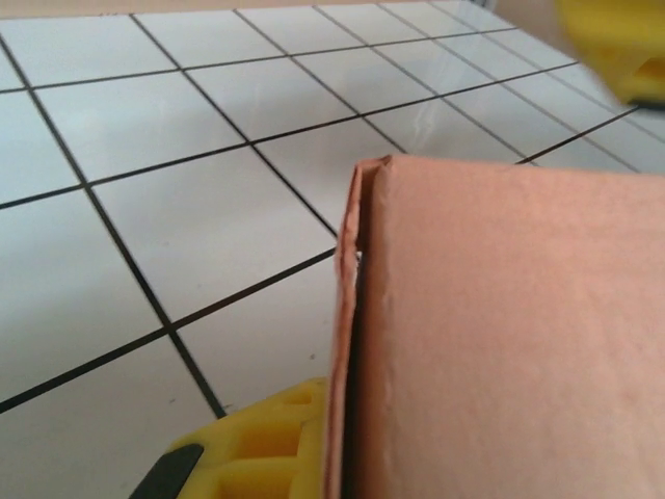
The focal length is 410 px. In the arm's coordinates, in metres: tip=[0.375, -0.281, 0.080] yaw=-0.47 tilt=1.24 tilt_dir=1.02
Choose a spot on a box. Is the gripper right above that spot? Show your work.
Box: pixel (500, 350)
Going straight down, the gripper lands at: (336, 401)
Offset right in the picture: about 0.000 m
Offset up in the picture: about -0.022 m (measured parallel to the ground, though from here the point appears above the landing spot)
Picture right, in the arm's axes = (cos(yaw), sin(yaw)) = (cos(-0.47), sin(-0.47)) = (0.892, -0.453)
Picture up, in the arm's axes = (-sin(yaw), cos(yaw)) = (0.453, 0.892)
Move = offset right * picture right + offset up * picture up = 0.000 * (0.892, -0.453) + (-0.022) * (0.453, 0.892) = (-0.010, -0.020) m
Target = tip + move = (0.375, -0.281) + (-0.010, -0.020) = (0.365, -0.301) m
Length of the move = sqrt((-0.010)^2 + (-0.020)^2) = 0.022 m
Lined up (within 0.02 m)? 0.022 >= 0.02, so no
